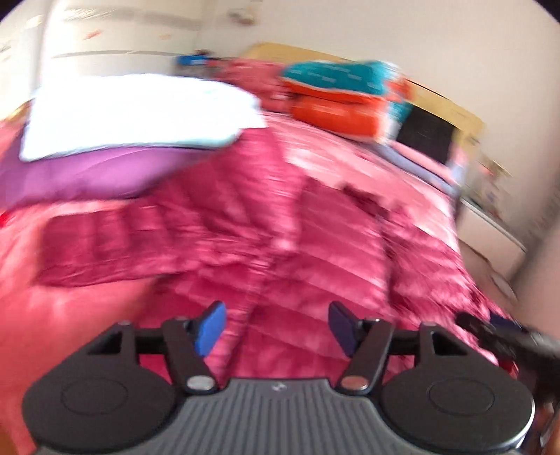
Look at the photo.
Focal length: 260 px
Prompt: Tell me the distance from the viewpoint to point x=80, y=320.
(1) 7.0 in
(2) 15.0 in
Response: (1)

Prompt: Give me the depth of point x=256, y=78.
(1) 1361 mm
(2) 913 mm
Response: (1)

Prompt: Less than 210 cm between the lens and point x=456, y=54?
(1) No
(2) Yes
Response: (2)

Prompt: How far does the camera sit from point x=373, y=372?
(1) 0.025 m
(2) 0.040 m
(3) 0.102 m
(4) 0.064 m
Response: (4)

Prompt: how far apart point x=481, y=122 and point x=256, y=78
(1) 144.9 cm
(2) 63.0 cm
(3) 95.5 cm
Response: (1)

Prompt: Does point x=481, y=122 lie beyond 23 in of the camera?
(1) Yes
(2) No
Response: (1)

